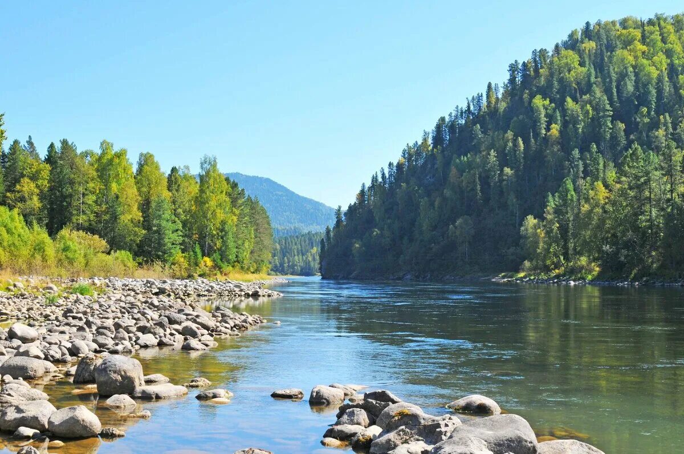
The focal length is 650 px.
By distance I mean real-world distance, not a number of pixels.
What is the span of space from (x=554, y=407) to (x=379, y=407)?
4454 mm

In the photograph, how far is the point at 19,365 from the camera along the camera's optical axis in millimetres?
17453

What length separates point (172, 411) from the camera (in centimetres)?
1428

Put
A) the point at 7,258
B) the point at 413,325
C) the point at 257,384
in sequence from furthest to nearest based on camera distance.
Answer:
the point at 7,258
the point at 413,325
the point at 257,384

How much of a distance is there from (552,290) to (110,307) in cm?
5355

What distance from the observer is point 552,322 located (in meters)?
34.8

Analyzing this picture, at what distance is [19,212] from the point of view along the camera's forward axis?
7838cm

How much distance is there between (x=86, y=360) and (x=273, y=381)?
16.5 ft

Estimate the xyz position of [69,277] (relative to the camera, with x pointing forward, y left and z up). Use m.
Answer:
(60.16, 25.24, -4.65)

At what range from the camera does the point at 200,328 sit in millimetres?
28609

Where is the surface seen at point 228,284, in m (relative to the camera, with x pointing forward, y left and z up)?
(76.56, 13.42, -6.79)

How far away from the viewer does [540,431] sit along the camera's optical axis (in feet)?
42.1

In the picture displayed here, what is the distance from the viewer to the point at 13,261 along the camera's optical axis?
54406mm

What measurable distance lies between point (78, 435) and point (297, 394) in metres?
5.45

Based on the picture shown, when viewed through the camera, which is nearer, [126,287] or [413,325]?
[413,325]

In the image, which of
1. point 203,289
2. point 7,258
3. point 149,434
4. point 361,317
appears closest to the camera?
point 149,434

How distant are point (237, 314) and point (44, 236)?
34.2 metres

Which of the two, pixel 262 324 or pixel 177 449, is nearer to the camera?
pixel 177 449

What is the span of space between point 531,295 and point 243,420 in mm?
54055

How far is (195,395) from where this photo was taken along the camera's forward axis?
1600 centimetres

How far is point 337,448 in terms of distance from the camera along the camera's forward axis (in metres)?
11.9

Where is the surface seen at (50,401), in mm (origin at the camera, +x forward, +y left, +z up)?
(14867, 6682, -3997)

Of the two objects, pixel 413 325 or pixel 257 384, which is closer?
pixel 257 384
